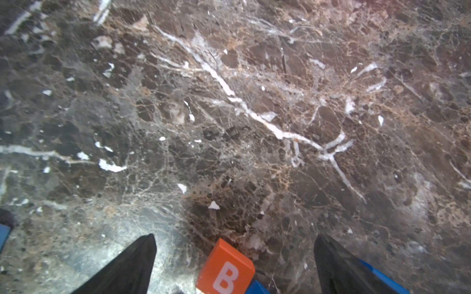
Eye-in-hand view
| sideways and up-down gripper shift to the orange block | left: 0.4 cm and down: 3.1 cm |
